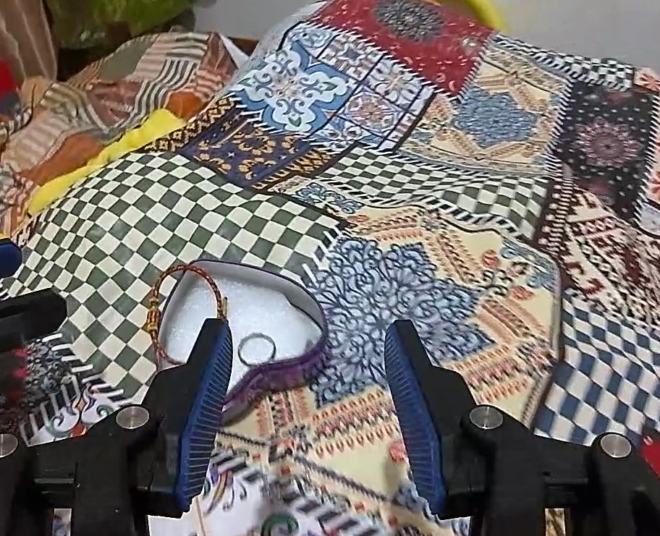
Now find how far the spot at (95, 347) is from the spot at (245, 137). (Unit: cm) Number only. 27
Does the spot at (245, 137) or the spot at (213, 190) sit farther from the camera? spot at (245, 137)
Estimate how far from the lens the spot at (589, 155) is. (Unit: cm) Number only. 50
How far away does the spot at (506, 98) sit from the point where this was shot, in cm? Number only. 56
